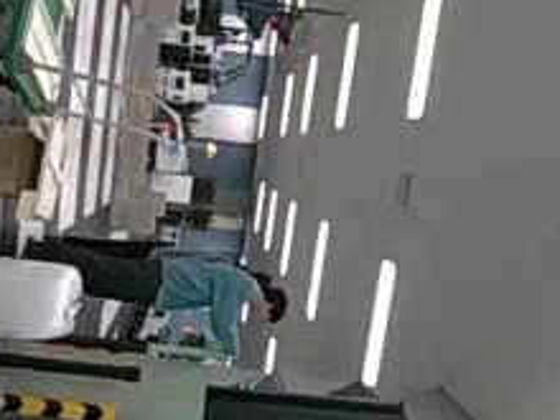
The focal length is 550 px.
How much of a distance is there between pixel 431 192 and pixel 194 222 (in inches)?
311.28

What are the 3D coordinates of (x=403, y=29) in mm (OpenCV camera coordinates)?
(1100, -1652, 5241)

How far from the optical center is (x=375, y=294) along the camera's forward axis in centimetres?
498.3

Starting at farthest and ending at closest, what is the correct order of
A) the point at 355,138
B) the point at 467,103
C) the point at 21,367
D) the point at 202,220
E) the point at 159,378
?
the point at 202,220, the point at 355,138, the point at 467,103, the point at 159,378, the point at 21,367

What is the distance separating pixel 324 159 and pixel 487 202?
4.452 meters

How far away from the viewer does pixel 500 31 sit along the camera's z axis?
3.531 metres

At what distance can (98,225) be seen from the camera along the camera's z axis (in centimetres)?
605.6

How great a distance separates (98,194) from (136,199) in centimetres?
140.3

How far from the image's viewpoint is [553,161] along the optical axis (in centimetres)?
282.9

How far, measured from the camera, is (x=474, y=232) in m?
3.480

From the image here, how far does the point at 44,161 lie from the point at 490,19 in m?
2.862

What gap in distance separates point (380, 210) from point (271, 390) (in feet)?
10.938

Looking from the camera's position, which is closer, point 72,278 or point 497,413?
point 72,278

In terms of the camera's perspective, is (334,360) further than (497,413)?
Yes

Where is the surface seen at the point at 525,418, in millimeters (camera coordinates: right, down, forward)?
(1137, 983, 2738)

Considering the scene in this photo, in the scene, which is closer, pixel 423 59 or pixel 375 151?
pixel 423 59

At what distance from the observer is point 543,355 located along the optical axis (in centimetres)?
268.3

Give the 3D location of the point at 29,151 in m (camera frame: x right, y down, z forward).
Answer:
(-1.260, -0.296, 2.636)

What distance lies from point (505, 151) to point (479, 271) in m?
0.694

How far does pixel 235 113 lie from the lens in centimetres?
1153.7

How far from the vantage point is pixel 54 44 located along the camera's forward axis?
2.756 meters

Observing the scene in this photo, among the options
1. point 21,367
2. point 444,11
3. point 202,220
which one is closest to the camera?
point 21,367

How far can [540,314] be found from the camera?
2755 mm
